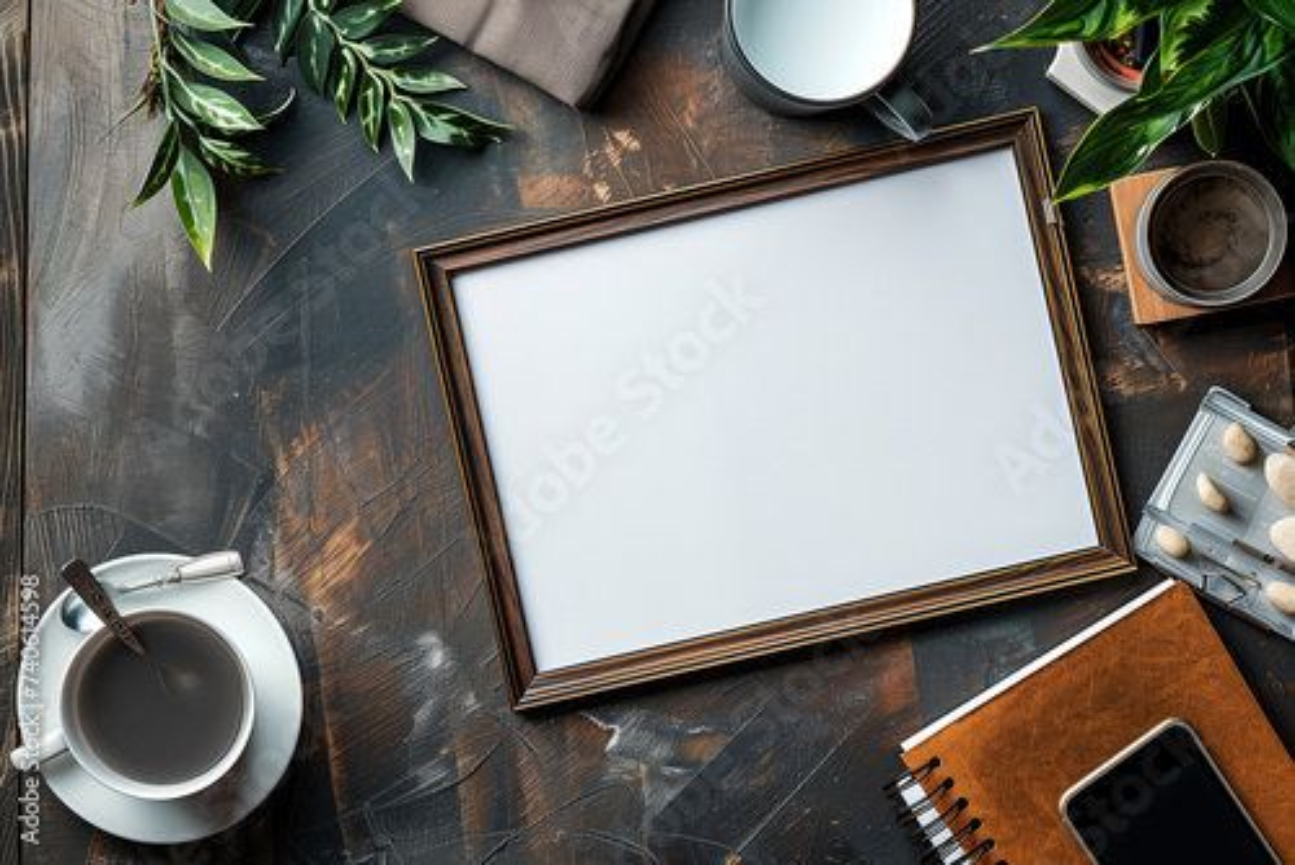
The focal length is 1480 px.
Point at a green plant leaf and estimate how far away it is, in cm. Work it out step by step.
Location: (195, 203)
Edges: (182, 146), (208, 268)
Size in the image = sqrt((208 - 182)^2 + (268 - 146)^2) = 125 px
Physical size ≈ 6.6 cm
Distance from the camera = focal length * physical size / size in the image = 1480 * 6.6 / 125 = 78.1 cm
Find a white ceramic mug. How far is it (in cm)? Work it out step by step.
Location: (151, 710)
Edges: (11, 754), (249, 677)
Size in the image = sqrt((249 - 11)^2 + (754 - 677)^2) = 250 px
Physical size ≈ 12.7 cm
Distance from the camera = focal length * physical size / size in the image = 1480 * 12.7 / 250 = 75.2 cm
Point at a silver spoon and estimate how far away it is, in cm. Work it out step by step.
Location: (177, 576)
Edges: (63, 617), (242, 558)
Size in the image = sqrt((242 - 63)^2 + (617 - 558)^2) = 188 px
Physical size ≈ 9.7 cm
Distance from the camera = focal length * physical size / size in the image = 1480 * 9.7 / 188 = 76.4 cm
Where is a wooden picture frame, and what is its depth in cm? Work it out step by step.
Location: (773, 413)
Edges: (467, 485), (1083, 340)
Size in the image = sqrt((1083 - 467)^2 + (485 - 340)^2) = 633 px
Physical size ≈ 33.6 cm
Distance from the camera = focal length * physical size / size in the image = 1480 * 33.6 / 633 = 78.6 cm
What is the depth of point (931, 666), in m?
0.787
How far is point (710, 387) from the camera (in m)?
0.787
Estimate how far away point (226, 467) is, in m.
0.795
